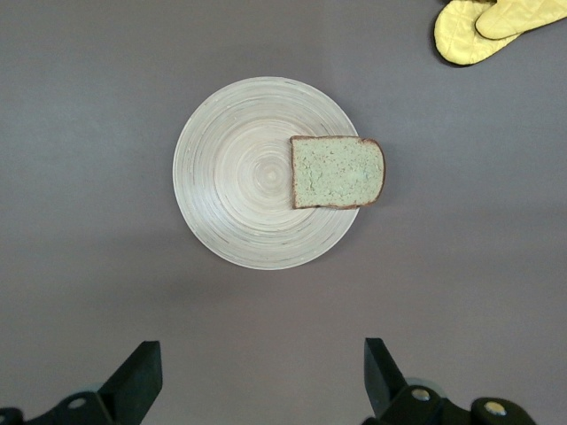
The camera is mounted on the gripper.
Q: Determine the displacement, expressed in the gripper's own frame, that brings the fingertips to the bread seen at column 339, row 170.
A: 9.1 centimeters to the right; 10.0 centimeters up; 36.7 centimeters forward
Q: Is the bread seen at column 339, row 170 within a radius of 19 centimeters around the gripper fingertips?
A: no
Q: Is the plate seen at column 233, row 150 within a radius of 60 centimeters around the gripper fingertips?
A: yes
